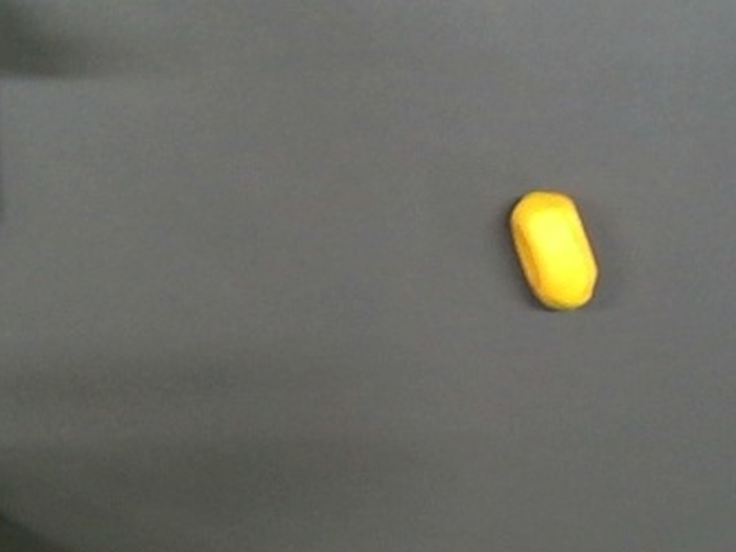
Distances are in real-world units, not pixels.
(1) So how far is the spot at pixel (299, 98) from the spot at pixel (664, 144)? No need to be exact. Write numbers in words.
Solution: two hundred forty-eight millimetres
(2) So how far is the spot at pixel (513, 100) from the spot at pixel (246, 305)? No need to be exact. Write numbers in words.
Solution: two hundred thirty-two millimetres
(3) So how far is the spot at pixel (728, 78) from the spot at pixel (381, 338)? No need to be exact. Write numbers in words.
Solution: two hundred ninety-five millimetres
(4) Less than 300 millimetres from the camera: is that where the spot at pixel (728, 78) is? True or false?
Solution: false
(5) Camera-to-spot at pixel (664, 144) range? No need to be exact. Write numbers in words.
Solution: five hundred sixty-seven millimetres
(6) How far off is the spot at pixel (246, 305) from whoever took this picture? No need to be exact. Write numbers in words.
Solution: six hundred four millimetres
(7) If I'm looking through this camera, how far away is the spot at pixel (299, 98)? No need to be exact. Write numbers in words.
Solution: five hundred seventy-four millimetres
